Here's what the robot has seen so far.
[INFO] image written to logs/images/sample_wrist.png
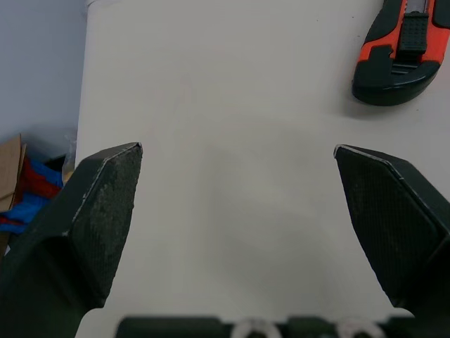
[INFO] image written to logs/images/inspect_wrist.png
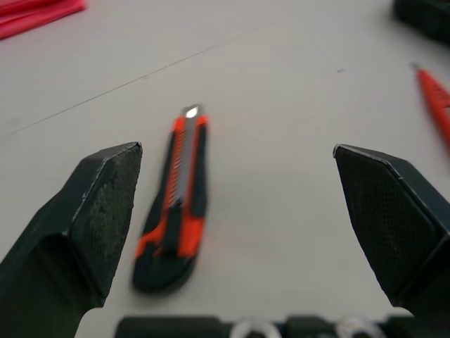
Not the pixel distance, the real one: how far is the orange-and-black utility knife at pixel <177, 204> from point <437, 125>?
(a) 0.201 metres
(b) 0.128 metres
a
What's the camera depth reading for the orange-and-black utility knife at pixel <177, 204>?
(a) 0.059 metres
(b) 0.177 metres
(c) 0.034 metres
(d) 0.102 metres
b
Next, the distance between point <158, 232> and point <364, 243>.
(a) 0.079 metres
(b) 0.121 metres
b
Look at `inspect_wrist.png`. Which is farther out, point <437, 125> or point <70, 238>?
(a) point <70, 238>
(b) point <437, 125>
b
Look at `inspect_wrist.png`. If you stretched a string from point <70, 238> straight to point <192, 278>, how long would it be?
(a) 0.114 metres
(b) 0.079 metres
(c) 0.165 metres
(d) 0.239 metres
a
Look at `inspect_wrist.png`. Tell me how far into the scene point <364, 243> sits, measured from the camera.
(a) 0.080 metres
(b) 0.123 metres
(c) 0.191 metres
a
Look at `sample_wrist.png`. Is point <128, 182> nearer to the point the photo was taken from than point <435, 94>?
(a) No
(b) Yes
b
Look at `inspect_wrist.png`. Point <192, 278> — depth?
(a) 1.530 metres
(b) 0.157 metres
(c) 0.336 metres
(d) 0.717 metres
b
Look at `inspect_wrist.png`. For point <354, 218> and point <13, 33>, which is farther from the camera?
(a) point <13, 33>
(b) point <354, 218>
a
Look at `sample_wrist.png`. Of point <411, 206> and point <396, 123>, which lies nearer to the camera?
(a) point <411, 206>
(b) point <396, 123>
a
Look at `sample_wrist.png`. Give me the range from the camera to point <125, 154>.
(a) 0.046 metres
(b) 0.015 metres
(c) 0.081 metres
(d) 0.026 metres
c
